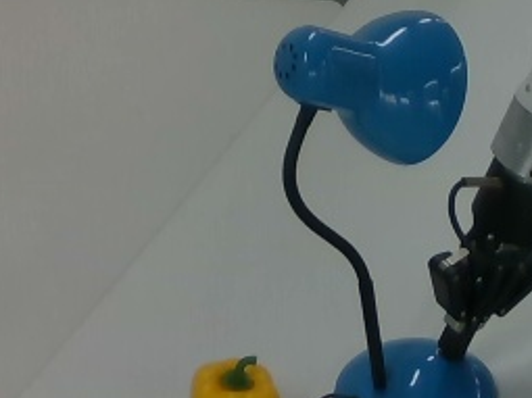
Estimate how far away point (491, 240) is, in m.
1.007
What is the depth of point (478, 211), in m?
1.004
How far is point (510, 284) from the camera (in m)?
1.045
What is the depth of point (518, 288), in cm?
107.2
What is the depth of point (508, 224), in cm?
98.8
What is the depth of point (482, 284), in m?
1.029
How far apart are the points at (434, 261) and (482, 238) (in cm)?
4.2
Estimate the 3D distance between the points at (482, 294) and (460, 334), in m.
0.050
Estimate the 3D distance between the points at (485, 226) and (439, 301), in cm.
8.2
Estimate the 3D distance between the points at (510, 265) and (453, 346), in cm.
8.7
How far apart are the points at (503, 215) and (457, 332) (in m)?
0.123
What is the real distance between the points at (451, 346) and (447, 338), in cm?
0.8
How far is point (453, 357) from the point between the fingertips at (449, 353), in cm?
1.3
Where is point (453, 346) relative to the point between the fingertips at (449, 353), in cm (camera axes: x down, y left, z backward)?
-0.6, -0.3, 1.4
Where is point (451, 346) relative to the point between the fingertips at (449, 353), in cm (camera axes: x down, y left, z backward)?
-0.6, -0.1, 1.6
